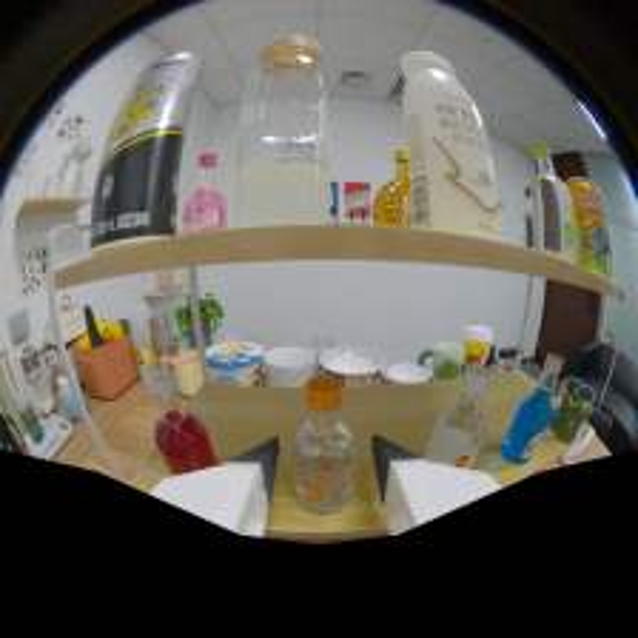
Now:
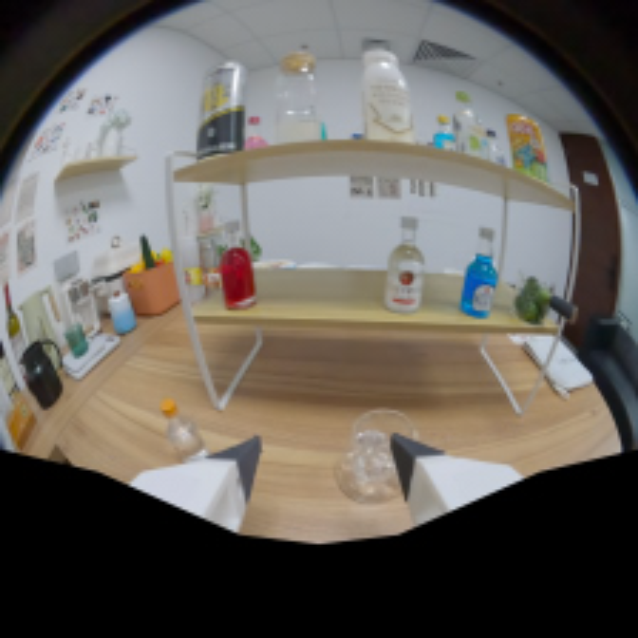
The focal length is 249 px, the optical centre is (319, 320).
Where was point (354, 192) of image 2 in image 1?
hidden
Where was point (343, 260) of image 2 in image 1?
[311, 320]
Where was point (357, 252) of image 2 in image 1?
[326, 310]
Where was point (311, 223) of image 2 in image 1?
[278, 281]
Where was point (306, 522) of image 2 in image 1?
out of view
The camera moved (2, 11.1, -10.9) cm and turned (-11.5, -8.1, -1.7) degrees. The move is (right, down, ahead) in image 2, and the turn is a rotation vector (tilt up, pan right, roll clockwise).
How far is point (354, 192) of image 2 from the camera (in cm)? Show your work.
Match in image 1: hidden, so can't triangulate
Depth ≈ 179.5 cm
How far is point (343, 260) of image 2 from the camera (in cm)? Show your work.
Match in image 1: (311, 320)
Lens distortion: small
Corrected for the turn = (311, 320) rotated by (11.5, 8.1, 1.7) degrees = (347, 269)
Disparity in y = 269 − 260 = 9 px, too small to triangulate
Depth ≈ 206.5 cm
